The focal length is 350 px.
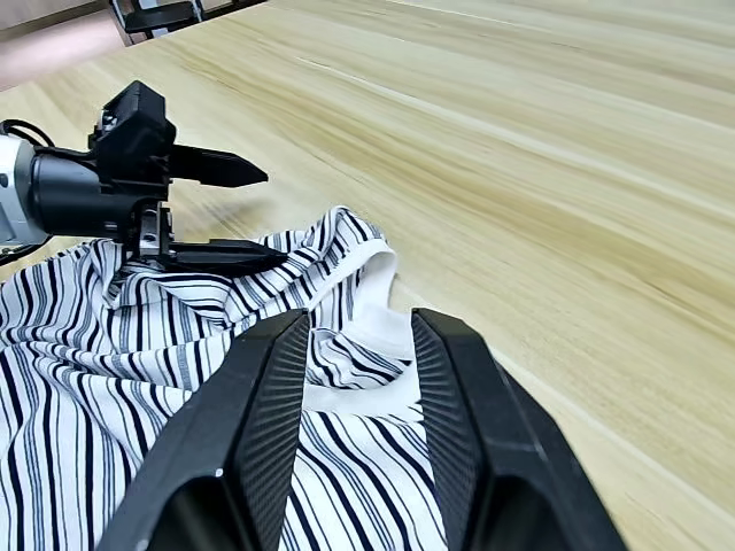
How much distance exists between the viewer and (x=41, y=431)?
19.0 cm

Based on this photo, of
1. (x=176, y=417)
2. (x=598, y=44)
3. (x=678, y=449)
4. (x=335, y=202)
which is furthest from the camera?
(x=598, y=44)

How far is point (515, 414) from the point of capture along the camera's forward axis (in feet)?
0.199

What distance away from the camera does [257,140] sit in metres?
0.374

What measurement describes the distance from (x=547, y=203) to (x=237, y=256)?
9.32 inches

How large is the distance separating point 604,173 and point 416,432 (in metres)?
0.269

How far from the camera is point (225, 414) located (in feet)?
0.201

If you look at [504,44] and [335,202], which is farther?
[504,44]

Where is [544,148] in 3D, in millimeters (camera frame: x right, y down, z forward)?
(164, -136, 321)

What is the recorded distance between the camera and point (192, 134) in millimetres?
393

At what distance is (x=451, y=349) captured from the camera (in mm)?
73

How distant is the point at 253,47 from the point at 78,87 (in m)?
0.266

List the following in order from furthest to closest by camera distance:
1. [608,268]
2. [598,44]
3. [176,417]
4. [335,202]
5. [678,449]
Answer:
[598,44] > [335,202] > [608,268] > [678,449] > [176,417]

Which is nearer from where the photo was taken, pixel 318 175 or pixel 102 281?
pixel 102 281

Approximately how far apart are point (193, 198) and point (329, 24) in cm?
46.3

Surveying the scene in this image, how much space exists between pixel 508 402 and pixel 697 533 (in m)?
0.163

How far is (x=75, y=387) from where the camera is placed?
20.1 cm

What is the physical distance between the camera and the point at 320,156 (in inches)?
13.59

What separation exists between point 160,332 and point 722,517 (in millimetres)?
305

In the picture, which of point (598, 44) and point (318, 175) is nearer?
point (318, 175)

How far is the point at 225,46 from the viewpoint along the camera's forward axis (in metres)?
0.566

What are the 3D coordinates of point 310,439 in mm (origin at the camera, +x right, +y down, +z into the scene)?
(-28, 72, 176)

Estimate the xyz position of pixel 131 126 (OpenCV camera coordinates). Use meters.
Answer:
(-0.121, -0.087, 0.179)
